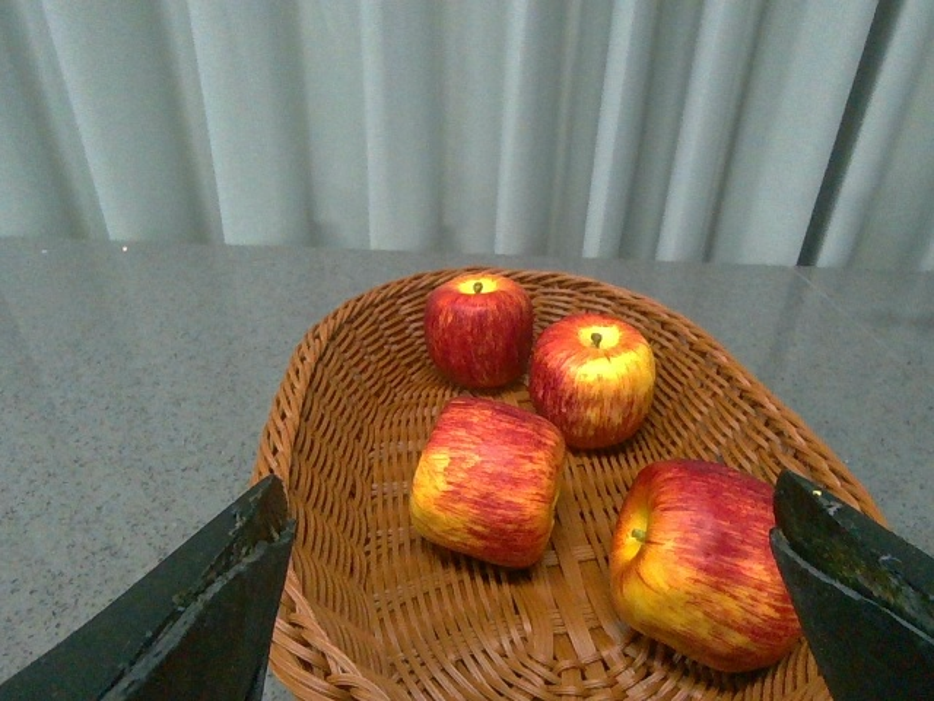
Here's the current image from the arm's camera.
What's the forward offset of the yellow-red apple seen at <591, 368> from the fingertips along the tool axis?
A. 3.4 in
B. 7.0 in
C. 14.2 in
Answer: B. 7.0 in
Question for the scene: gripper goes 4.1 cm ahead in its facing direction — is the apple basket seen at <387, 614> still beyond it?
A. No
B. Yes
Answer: B. Yes
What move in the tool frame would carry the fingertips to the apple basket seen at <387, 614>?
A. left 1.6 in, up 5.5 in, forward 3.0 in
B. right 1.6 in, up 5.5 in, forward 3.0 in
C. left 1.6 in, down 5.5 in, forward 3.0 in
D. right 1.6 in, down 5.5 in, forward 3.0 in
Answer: C. left 1.6 in, down 5.5 in, forward 3.0 in
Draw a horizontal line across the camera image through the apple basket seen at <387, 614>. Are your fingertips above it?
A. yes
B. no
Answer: A. yes
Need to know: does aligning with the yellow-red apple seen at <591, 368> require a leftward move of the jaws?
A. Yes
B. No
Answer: B. No
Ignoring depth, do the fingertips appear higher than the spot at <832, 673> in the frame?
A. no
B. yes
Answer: B. yes
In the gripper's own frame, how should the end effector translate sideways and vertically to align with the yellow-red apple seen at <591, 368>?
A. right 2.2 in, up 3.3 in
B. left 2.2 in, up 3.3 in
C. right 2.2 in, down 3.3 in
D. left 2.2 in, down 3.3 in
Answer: C. right 2.2 in, down 3.3 in
